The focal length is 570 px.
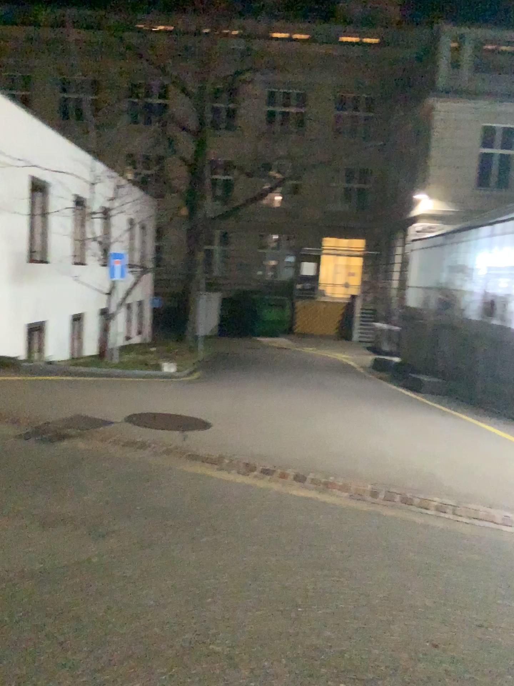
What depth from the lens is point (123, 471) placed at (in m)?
4.65

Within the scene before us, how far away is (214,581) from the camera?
312cm

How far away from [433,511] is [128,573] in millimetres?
2494

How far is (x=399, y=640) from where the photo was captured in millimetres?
2768

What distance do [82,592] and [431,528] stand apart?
2.51 meters

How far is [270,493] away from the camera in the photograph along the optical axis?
4.56 metres

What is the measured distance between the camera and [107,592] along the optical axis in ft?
9.54

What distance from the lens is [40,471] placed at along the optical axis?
442cm

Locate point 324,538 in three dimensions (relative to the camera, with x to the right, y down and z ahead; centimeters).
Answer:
(45, 136, 381)

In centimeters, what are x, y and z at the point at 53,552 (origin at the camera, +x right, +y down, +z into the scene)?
(-115, 123, 324)

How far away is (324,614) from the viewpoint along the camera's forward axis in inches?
115

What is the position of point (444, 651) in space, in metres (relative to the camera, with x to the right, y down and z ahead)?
(0.90, 1.51, 2.72)

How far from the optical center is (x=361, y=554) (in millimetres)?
3633

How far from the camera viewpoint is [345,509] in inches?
172
